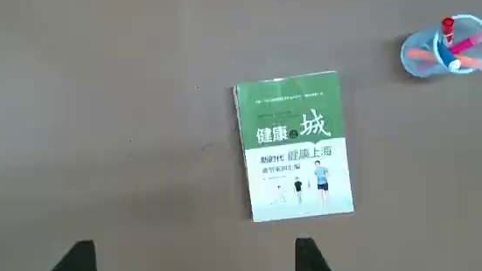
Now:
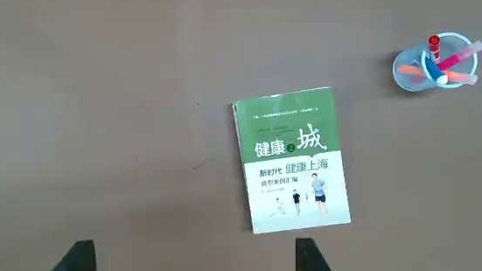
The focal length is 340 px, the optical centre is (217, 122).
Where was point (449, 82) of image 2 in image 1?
[461, 67]
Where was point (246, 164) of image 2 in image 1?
[246, 150]
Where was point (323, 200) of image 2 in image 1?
[325, 188]
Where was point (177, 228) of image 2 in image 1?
[174, 215]
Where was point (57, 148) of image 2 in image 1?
[50, 131]
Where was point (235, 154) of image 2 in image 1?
[236, 139]
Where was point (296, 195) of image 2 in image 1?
[297, 183]
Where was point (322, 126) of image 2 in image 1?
[326, 112]
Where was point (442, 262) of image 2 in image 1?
[445, 253]
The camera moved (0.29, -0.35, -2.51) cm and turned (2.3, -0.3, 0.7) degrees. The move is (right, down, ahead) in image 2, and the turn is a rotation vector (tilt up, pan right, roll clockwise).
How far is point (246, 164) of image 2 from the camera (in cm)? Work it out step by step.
In image 1: (246, 150)
Lens distortion: small
Corrected for the turn = (246, 150) rotated by (-2.3, 0.3, -0.7) degrees = (248, 163)
Parallax in x = 248 - 246 = 2 px, too small to triangulate
Depth by eye: about 60.1 cm
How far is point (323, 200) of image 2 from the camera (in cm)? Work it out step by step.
In image 1: (325, 188)
Lens distortion: small
Corrected for the turn = (325, 188) rotated by (-2.3, 0.3, -0.7) degrees = (329, 201)
Parallax in x = 329 - 323 = 6 px, too small to triangulate
Depth by eye: about 59.8 cm
